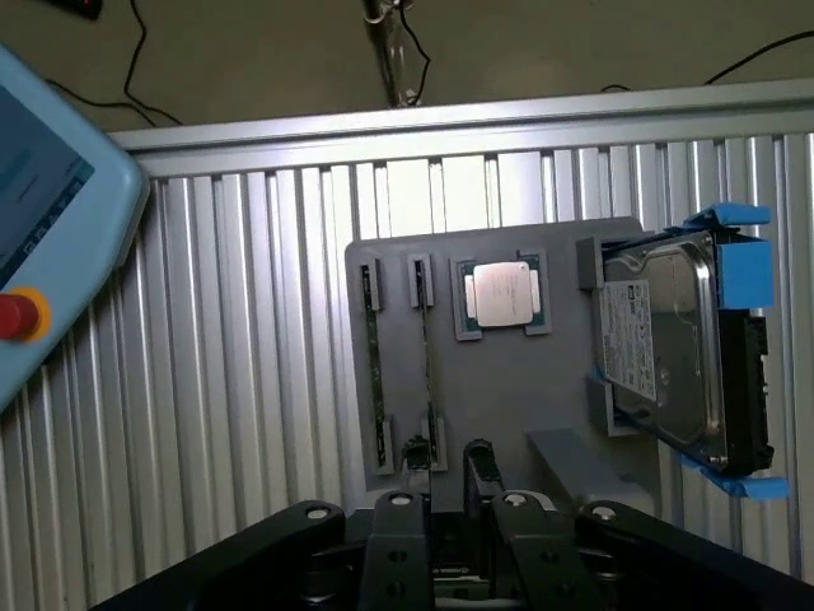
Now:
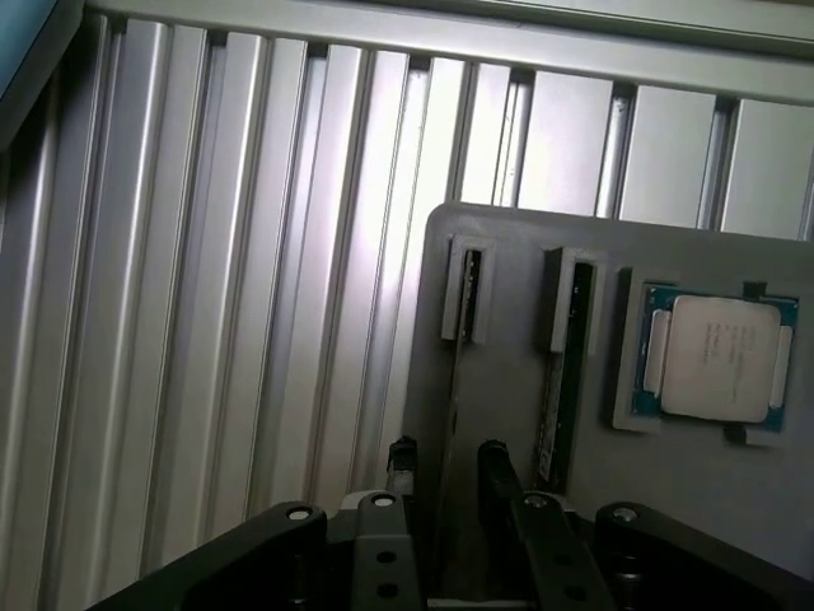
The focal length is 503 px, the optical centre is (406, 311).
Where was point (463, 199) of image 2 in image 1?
[362, 238]
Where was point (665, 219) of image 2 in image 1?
[470, 226]
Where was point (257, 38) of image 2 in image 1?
[237, 176]
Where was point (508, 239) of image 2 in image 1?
[388, 255]
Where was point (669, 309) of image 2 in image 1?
[472, 274]
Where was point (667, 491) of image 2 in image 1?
[499, 369]
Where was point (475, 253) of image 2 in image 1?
[364, 267]
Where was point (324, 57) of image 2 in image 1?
[275, 178]
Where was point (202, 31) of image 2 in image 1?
[208, 177]
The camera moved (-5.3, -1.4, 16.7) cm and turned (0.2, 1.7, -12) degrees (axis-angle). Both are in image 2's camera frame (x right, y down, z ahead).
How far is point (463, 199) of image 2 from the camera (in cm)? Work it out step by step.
In image 1: (362, 238)
Lens distortion: small
Without the rotation = (362, 238) rotated by (-0.2, -1.7, 12) degrees = (363, 230)
Shift in x = 363 - 463 = -100 px
Pixels from centre = 363 - 406 = -43 px
Depth = (focal length * move right - pixels from centre * move ahead) / shift = (503 * (-5.3) - (-43) * 16.7) / (-100) = (-2665.9 - (-718.1)) / (-100) = -1947.8 / (-100) = 19.5 cm
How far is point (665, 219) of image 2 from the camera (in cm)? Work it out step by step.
In image 1: (470, 226)
Lens distortion: small
Without the rotation = (470, 226) rotated by (-0.2, -1.7, 12) degrees = (471, 242)
Shift in x = 471 - 665 = -194 px
Pixels from centre = 471 - 406 = 65 px
Depth = (focal length * move right - pixels from centre * move ahead) / shift = (503 * (-5.3) - 65 * 16.7) / (-194) = (-2665.9 - 1085.5) / (-194) = -3751.4 / (-194) = 19.3 cm
